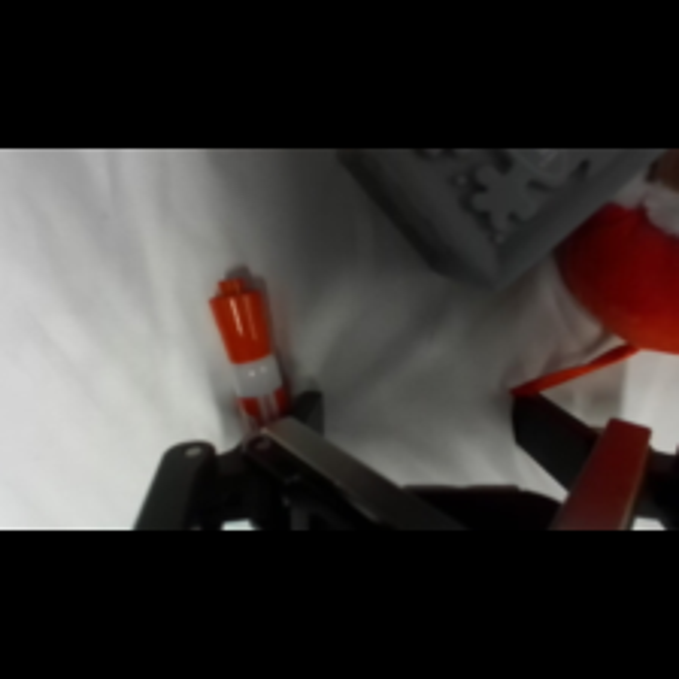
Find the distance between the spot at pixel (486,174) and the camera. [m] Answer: 0.087 m
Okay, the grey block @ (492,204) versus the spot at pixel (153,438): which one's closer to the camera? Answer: the grey block @ (492,204)
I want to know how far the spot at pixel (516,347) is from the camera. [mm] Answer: 133 mm
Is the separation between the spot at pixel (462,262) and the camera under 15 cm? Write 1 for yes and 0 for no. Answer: 1
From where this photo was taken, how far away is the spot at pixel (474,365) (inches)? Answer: 5.3 in
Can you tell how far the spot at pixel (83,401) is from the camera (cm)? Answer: 13.7 cm
